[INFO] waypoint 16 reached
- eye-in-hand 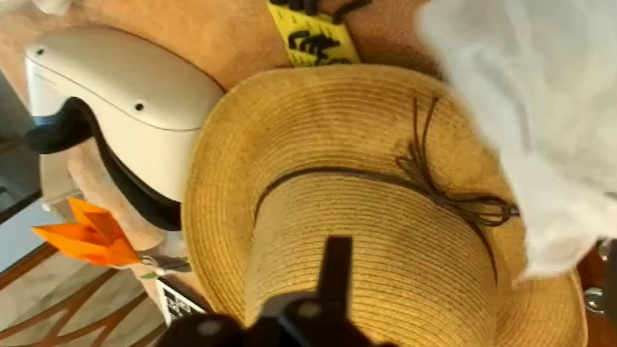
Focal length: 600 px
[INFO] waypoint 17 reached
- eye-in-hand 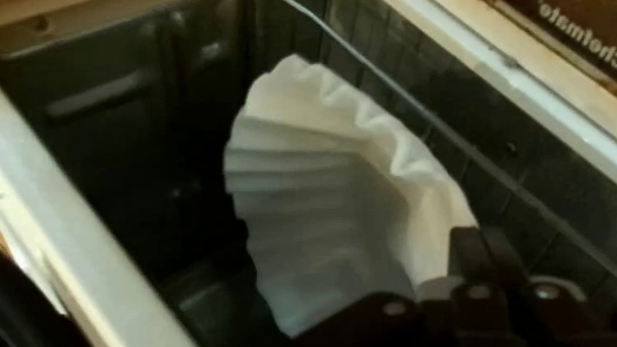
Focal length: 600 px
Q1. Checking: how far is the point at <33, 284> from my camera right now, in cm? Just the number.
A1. 20.7

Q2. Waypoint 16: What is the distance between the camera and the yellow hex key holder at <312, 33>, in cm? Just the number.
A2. 40.0

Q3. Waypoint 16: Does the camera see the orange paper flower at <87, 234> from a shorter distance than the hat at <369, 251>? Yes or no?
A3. No.

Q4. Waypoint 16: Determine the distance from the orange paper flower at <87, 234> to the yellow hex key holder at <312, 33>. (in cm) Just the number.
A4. 23.5

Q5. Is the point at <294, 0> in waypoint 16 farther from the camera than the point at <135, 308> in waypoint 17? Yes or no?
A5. Yes.

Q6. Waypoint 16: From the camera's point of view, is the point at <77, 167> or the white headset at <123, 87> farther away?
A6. point at <77, 167>

